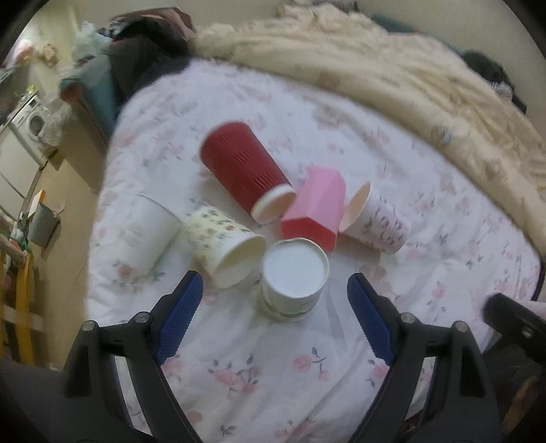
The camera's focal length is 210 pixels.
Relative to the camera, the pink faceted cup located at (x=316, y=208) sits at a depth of 20.7 cm.
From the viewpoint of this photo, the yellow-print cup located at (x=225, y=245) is 18.1 cm away.
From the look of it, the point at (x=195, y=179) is 30.3 cm from the camera.
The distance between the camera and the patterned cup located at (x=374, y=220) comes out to 20.5 cm.
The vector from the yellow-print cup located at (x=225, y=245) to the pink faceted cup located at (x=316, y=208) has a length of 9.5 cm.
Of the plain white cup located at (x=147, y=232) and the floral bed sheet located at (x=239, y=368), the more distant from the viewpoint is the plain white cup.
